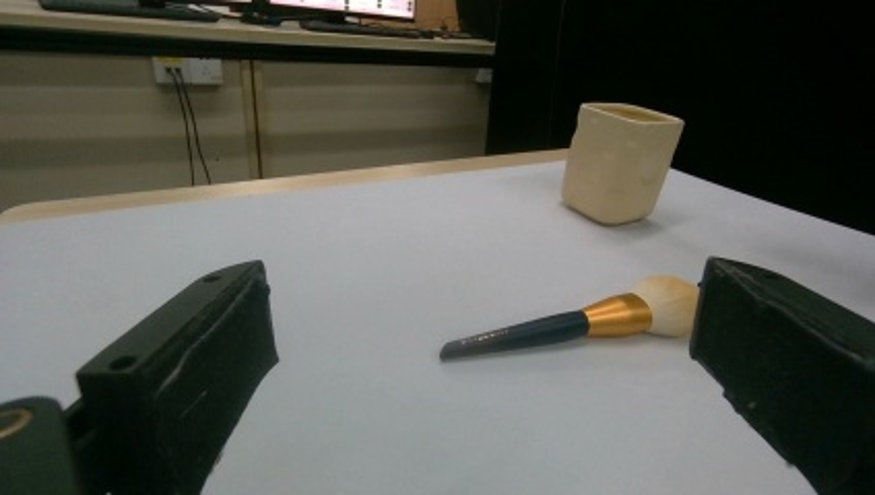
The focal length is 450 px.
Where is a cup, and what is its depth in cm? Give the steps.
Position in the image: (628, 135)
Opposite edges: (568, 151), (666, 177)
Size in pixels = √((666 − 568)² + (177 − 151)²) = 101 px
Real size ≈ 10.0 cm
Distance from the camera = focal length × real size ÷ size in pixels = 450 × 10.0 ÷ 101 = 44.6 cm
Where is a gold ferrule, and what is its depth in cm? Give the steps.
Position in the image: (618, 314)
Opposite edges: (613, 298), (622, 334)
Size in pixels = √((622 − 613)² + (334 − 298)²) = 37 px
Real size ≈ 2.4 cm
Distance from the camera = focal length × real size ÷ size in pixels = 450 × 2.4 ÷ 37 = 29.2 cm
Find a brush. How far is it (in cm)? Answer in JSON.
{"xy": [655, 310], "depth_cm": 29.3}
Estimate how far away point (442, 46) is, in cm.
134.8
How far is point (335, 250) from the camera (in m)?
0.359
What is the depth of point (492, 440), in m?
0.215
